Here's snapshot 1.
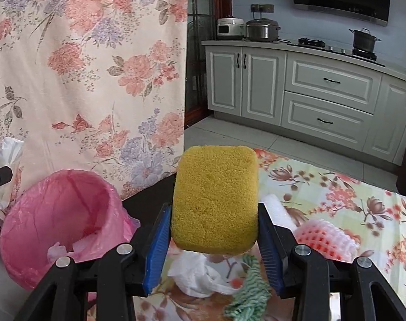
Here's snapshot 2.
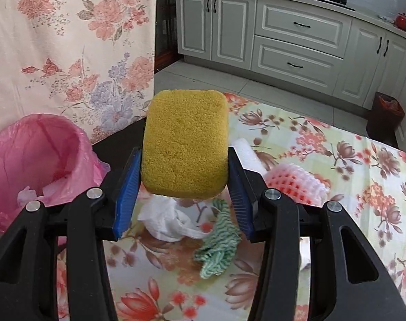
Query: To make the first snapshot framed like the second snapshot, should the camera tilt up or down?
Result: down
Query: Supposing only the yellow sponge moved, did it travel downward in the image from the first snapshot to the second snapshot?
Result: no
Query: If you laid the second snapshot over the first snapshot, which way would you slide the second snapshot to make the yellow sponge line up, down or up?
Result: down
